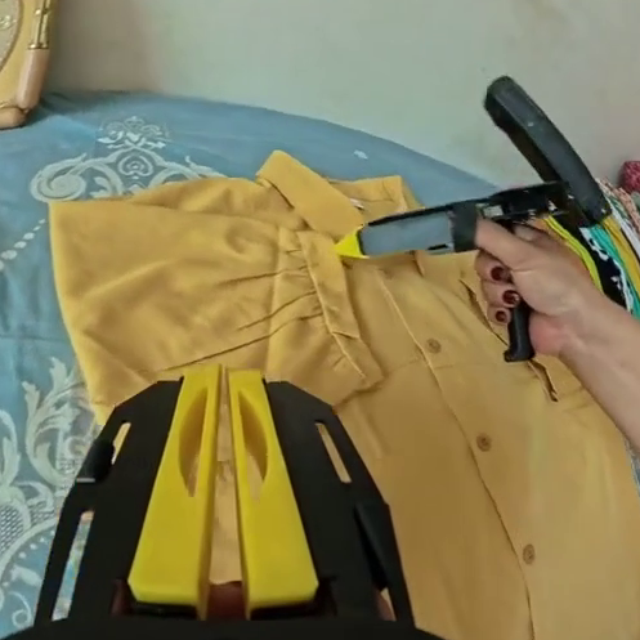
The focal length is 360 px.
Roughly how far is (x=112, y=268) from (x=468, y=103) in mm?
775

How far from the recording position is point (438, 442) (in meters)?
0.26

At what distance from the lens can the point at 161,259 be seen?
10.35 inches

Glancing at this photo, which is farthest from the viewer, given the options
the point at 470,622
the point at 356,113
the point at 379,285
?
the point at 356,113

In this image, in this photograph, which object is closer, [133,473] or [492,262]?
[133,473]

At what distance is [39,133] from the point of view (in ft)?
1.11

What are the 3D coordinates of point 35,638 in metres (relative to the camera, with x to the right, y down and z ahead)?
(-0.041, 0.049, 0.029)

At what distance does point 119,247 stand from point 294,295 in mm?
143

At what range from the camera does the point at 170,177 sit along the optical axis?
1.163ft

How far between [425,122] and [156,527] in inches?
32.20

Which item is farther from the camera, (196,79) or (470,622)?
(196,79)

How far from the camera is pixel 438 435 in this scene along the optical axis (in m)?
0.27

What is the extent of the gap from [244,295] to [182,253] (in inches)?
2.49

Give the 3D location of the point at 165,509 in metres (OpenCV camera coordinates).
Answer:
(-0.031, 0.039, 0.064)

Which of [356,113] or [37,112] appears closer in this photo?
[37,112]

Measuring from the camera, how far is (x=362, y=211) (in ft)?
1.44

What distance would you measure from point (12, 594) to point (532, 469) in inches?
15.28

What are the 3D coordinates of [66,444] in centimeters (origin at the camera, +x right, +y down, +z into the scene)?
(-13.7, 6.6, 15.5)

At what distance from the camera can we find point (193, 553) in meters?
0.06

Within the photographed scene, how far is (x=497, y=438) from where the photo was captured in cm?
28.8

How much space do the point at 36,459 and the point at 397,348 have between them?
27.7cm

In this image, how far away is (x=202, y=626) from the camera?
4.1 cm

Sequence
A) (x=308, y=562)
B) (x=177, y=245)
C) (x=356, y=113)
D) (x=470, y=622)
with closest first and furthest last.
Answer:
(x=308, y=562), (x=470, y=622), (x=177, y=245), (x=356, y=113)
